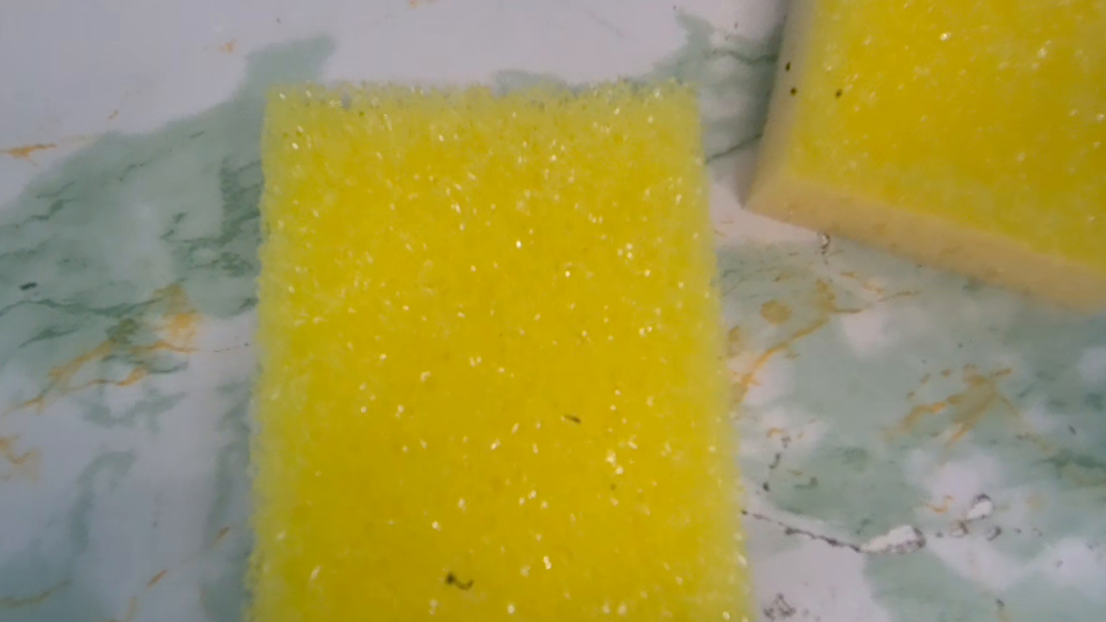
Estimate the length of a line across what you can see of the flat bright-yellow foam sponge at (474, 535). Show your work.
True size ≈ 6.7 cm
Opposite edges: (255, 540), (741, 529)
Apparent size = √((741 − 255)² + (540 − 529)²) = 486 px
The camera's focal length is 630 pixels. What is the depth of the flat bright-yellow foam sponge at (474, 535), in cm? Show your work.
Depth = focal length × true size ÷ apparent size = 630 × 6.7 ÷ 486 = 8.7 cm
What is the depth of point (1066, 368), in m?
0.119
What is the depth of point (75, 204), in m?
0.114
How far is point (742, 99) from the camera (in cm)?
12.5
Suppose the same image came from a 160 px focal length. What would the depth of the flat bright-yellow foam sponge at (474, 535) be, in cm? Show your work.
Depth = focal length × true size ÷ apparent size = 160 × 6.7 ÷ 486 = 2.2 cm
